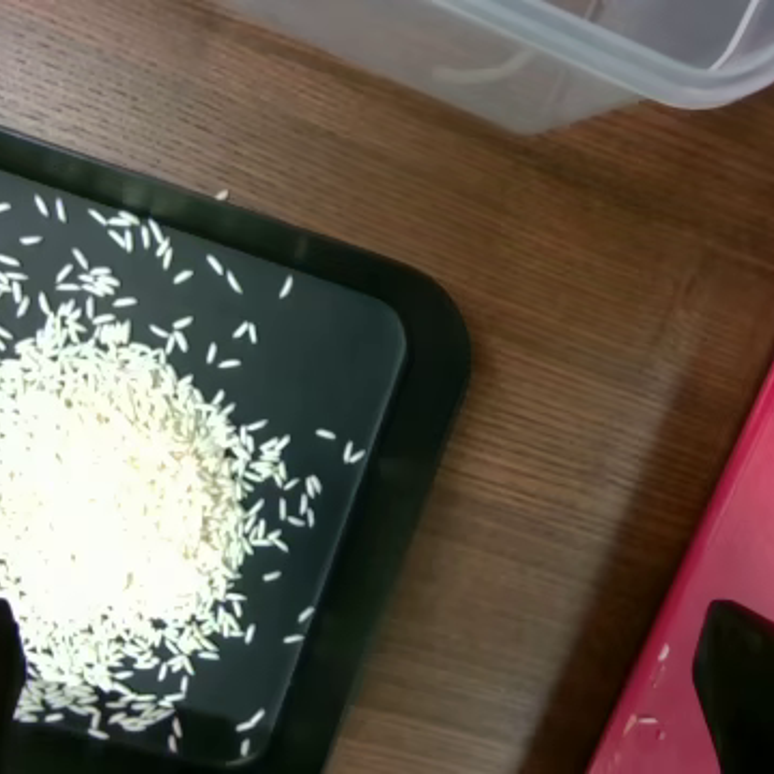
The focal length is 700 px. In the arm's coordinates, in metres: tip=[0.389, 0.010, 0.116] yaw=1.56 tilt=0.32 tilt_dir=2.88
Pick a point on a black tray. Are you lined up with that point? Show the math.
Black tray: pixel (366, 340)
Going straight down, the gripper lands at: (328, 439)
Error right in the picture ≈ 0.012 m
Error up in the picture ≈ 0.030 m
Picture right, in the arm's axes = (cos(yaw), sin(yaw)) = (cos(1.56), sin(1.56)) = (0.011, 1.000)
Picture up, in the arm's axes = (-sin(yaw), cos(yaw)) = (-1.000, 0.011)
Move = error right · picture right + error up · picture up = 0.012 · (0.011, 1.000) + 0.030 · (-1.000, 0.011) = (-0.030, 0.012) m
Target = tip + move = (0.389, 0.010) + (-0.030, 0.012) = (0.359, 0.022) m
Distance to move = √((-0.030)² + 0.012²) = 0.032 m
Lined up (within 0.02 m)? 0.032 ≥ 0.02, so no
